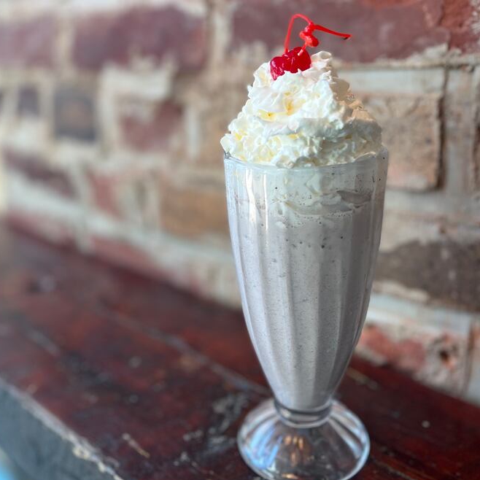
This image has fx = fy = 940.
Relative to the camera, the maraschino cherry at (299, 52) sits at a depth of 535 millimetres.
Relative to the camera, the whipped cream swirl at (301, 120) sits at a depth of 511 millimetres.
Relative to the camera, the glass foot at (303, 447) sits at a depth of 596 millimetres.
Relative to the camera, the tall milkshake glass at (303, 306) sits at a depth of 549 millimetres.
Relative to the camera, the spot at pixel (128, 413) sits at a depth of 652 millimetres.
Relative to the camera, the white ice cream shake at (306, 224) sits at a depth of 523 millimetres.
